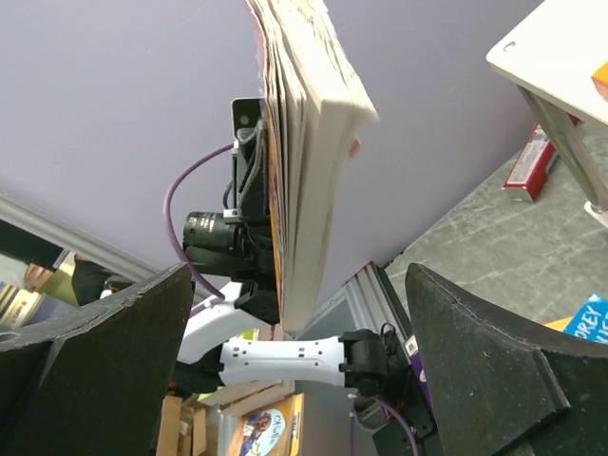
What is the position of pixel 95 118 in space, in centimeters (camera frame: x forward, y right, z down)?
(60.4, -35.4, -17.6)

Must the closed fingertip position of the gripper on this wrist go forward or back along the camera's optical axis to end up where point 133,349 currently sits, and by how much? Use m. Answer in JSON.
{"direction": "back", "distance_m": 0.049}

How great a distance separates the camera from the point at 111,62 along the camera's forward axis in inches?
22.18

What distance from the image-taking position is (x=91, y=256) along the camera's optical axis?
2.310 ft

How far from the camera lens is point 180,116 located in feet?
2.044

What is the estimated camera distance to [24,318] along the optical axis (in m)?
2.364

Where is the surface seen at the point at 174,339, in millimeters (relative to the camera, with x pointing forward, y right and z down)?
(129, -48, 39)

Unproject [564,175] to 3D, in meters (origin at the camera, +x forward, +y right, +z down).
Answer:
(0.630, 0.432, -0.087)

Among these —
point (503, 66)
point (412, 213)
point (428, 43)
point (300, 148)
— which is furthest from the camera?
point (412, 213)

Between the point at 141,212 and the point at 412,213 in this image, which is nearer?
the point at 141,212

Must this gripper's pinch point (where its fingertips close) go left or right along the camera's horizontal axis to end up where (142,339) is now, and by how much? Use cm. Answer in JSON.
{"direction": "left", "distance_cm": 4.3}

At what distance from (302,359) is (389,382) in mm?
145

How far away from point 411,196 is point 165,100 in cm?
50.6

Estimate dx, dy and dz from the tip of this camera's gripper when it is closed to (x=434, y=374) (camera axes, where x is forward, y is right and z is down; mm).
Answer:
(-36, 43, 27)

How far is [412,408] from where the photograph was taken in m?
0.601

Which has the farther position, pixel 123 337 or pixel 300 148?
pixel 300 148

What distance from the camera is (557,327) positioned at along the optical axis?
1.685 ft

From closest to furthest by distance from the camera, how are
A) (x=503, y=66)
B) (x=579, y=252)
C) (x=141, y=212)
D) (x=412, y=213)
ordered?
(x=503, y=66)
(x=579, y=252)
(x=141, y=212)
(x=412, y=213)

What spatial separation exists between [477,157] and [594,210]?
0.290 meters

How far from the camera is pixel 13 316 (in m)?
2.326

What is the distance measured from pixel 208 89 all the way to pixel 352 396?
1.985 feet

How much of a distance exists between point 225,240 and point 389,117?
439 mm

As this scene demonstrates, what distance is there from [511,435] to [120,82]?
26.26 inches

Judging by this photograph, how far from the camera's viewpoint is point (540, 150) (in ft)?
2.106

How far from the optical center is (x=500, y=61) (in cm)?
35.9

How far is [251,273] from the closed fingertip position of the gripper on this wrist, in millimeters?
269

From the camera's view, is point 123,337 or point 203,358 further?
point 203,358
